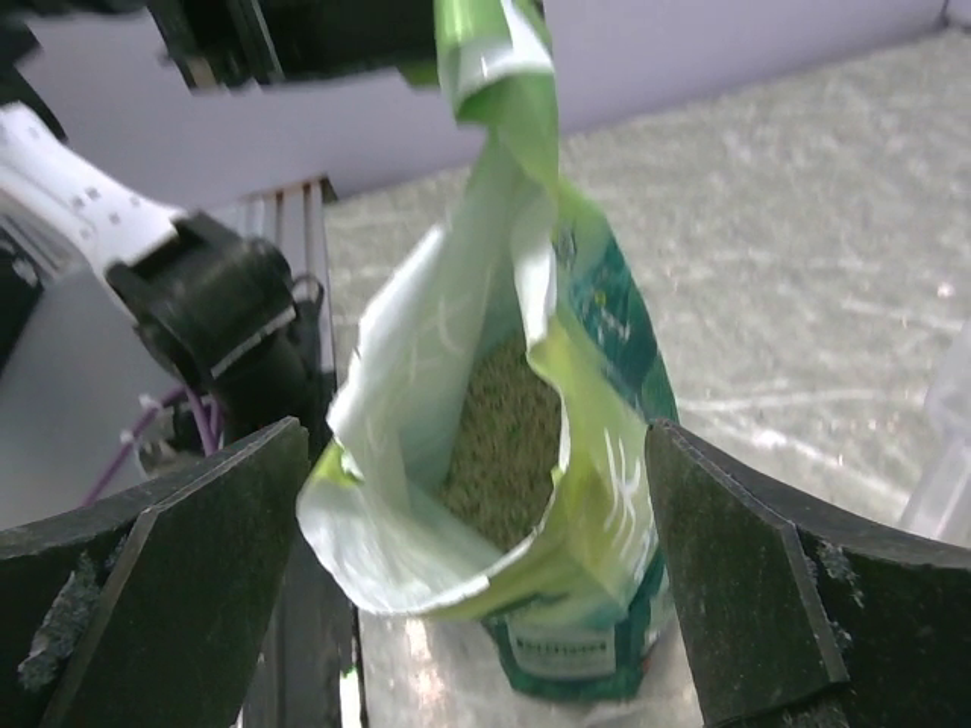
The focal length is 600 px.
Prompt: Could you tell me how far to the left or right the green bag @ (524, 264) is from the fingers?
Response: 12 mm to the right

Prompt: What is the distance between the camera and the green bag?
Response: 157 mm

